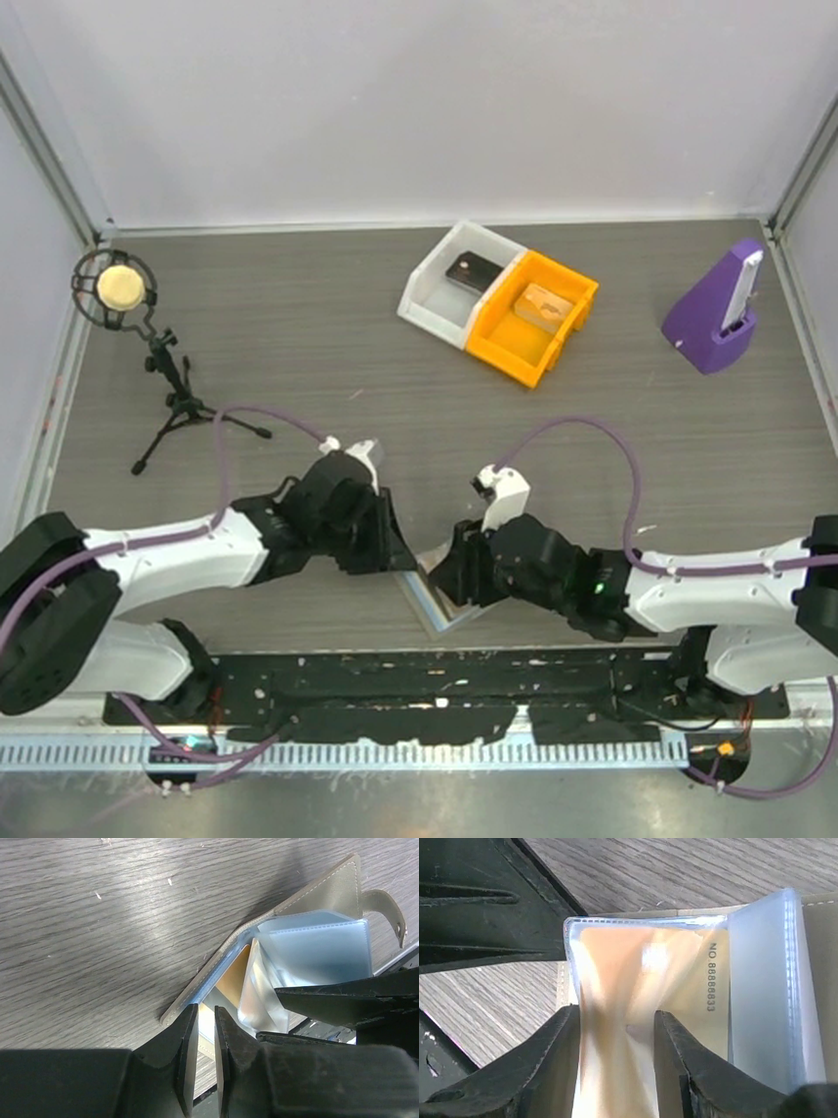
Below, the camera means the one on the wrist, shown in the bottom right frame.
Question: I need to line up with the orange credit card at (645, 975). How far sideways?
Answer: 0.5 in right

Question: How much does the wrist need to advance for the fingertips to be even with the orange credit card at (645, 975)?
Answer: about 0.6 in

